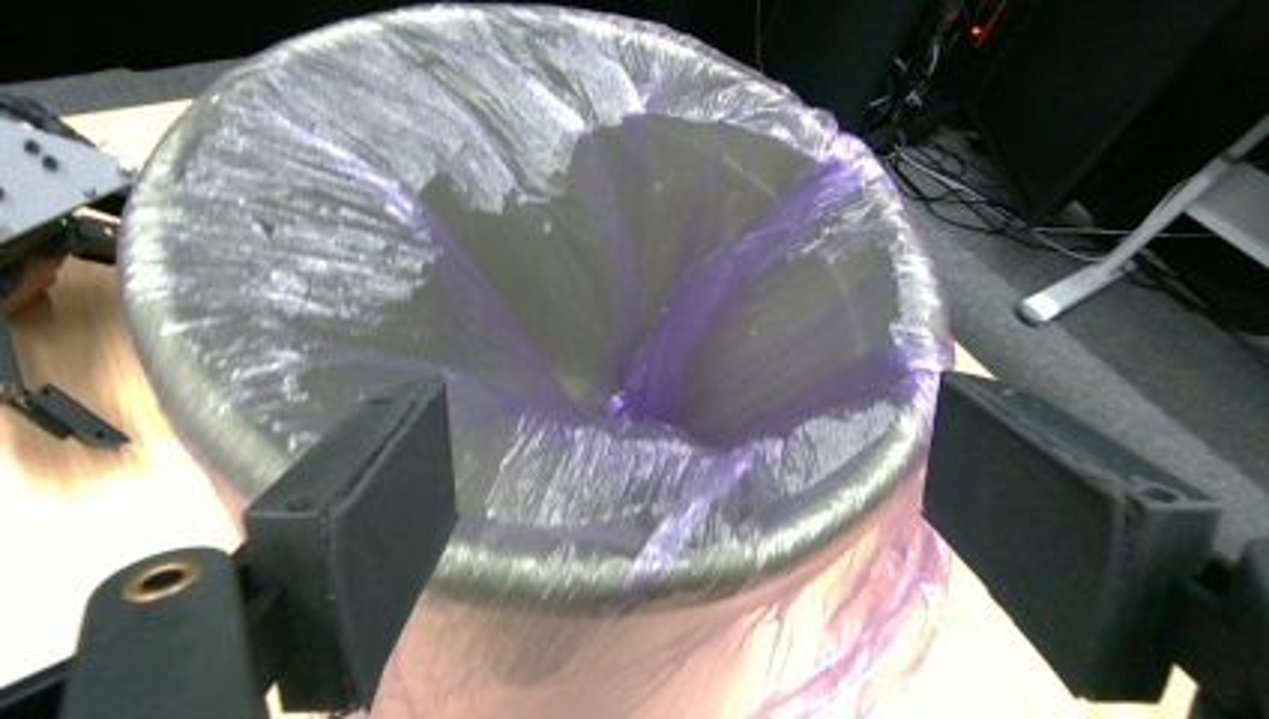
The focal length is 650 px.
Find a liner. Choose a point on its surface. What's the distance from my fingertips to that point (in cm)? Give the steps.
Where the fingertips would meet: pixel (684, 398), depth ≈ 11.2 cm
Liner: pixel (453, 196), depth ≈ 20.5 cm
Forward = object depth - fingertip depth = 20.5 - 11.2 = 9.3 cm
Right of the fingertips ≈ -6.5 cm
Down from the fingertips ≈ -5.8 cm
Straight-line distance = √(forward² + right² + down²) = √(9.3² + (-6.5)² + (-5.8)²) = 12.7 cm
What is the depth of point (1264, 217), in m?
1.449
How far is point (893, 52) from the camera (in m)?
1.469
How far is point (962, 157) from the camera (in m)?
1.915
